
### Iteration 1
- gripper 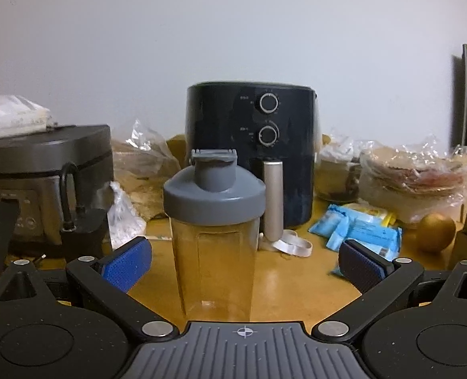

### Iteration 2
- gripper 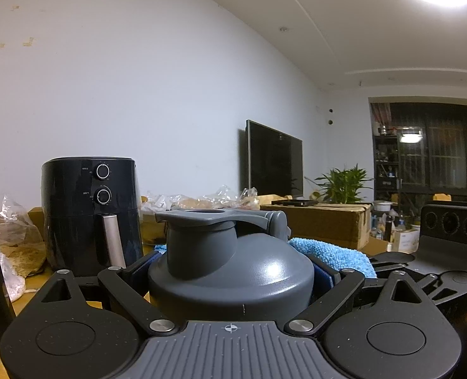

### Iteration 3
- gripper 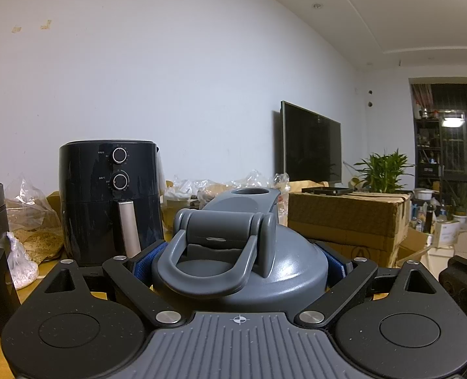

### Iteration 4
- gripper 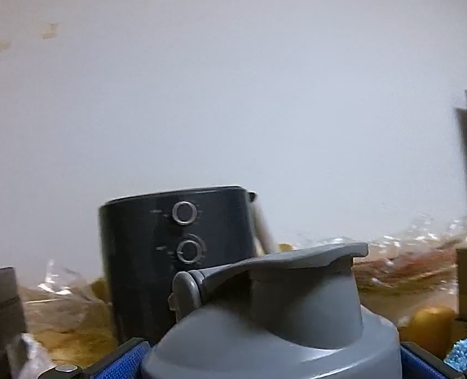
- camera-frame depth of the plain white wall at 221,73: 117cm
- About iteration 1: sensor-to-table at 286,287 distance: 41cm
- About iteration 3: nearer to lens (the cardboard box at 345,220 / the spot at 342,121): the cardboard box at 345,220
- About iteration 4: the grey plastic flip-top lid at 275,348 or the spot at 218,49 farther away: the spot at 218,49
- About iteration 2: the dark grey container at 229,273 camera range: 9cm
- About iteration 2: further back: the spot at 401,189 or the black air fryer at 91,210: the spot at 401,189
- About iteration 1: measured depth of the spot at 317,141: 74cm
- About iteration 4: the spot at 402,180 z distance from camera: 130cm
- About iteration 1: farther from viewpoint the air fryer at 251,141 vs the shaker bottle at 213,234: the air fryer
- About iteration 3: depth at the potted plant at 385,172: 167cm
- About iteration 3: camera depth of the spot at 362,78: 289cm
